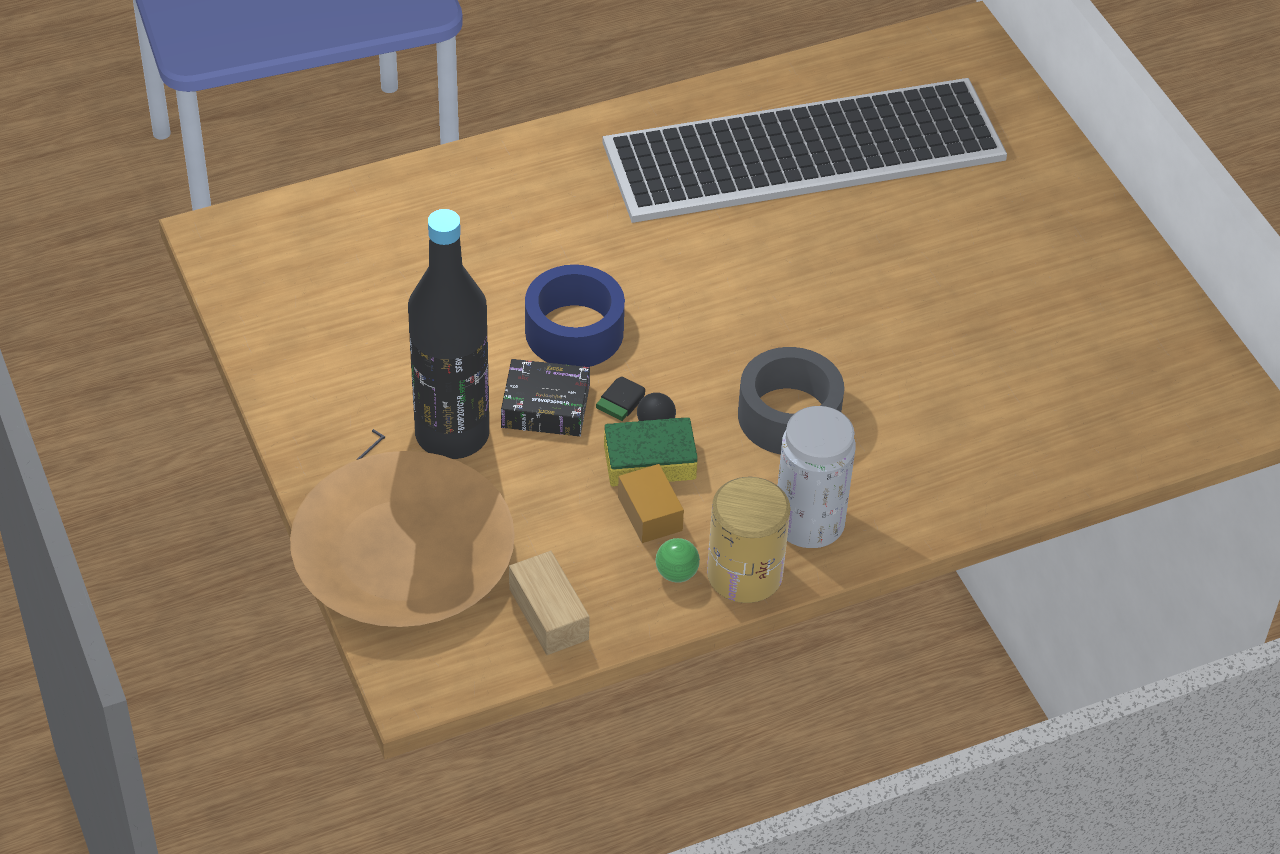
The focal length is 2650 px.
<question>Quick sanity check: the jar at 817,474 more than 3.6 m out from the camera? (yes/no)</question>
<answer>No</answer>
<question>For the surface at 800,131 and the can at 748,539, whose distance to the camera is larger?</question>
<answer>The surface at 800,131</answer>
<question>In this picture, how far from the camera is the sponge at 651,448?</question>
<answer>~2.64 m</answer>
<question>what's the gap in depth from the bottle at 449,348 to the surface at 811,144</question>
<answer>~0.42 m</answer>
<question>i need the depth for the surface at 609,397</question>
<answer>~2.71 m</answer>
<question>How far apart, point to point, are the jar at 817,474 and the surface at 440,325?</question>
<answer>~0.39 m</answer>
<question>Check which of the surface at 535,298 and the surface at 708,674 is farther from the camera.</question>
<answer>The surface at 708,674</answer>
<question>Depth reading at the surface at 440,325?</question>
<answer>~2.52 m</answer>
